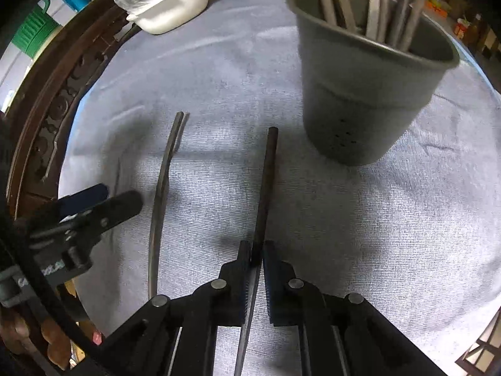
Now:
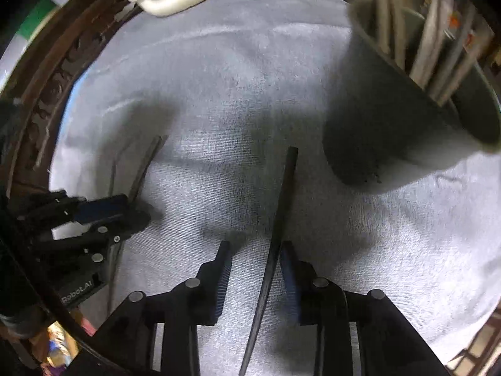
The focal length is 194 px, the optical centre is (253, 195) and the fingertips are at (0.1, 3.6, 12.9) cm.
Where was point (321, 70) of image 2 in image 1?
[299, 64]
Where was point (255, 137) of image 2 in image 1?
[242, 126]
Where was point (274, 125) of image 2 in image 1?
[258, 114]
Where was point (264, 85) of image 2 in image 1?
[249, 82]
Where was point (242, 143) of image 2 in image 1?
[231, 132]
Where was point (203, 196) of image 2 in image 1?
[197, 181]
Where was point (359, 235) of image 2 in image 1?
[349, 206]
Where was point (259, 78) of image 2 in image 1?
[245, 77]
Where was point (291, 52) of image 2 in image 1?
[273, 53]
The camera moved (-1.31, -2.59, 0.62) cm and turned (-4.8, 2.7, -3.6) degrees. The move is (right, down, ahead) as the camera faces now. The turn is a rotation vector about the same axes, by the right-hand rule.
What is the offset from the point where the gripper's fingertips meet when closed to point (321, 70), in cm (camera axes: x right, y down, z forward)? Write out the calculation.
Same point in image 1: (299, 64)
Lens distortion: too large to triangulate
Depth ≈ 13.4 cm
Right of the camera ≈ 5.8 cm
Down from the camera ≈ -10.8 cm
Offset = (right, down, depth) − fingertips = (5.8, -10.8, 13.4) − (0.1, 3.6, 12.9) = (5.7, -14.4, 0.5) cm
Is that point where the fingertips would close? no
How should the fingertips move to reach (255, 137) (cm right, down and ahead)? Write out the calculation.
Same point in image 1: (242, 126)
Lens distortion: small
Corrected for the turn = (242, 126) rotated by (4.8, -2.7, 3.6) degrees = (237, 106)
Disparity in y = 106 − 137 = -31 px
Pixels from centre = 106 − 195 = -89 px
Depth = (focal length × move down − pixels from centre × move ahead) / disparity = (194 × (-2.59) − (-89) × 0.62) / (-31) = (-502.46 − (-55.18)) / (-31) = -447.28 / (-31) = 14.4 cm
Right of the camera = (x − centre x) × depth / focal length = (255 − 253) × 14.4 / 194 = 0.1 cm
Down from the camera = (y − centre y) × depth / focal length = (137 − 195) × 14.4 / 194 = -4.3 cm
Offset = (right, down, depth) − fingertips = (0.1, -4.3, 14.4) − (0.1, 3.6, 12.9) = (0.0, -7.9, 1.5) cm
Is that point where the fingertips would close? no
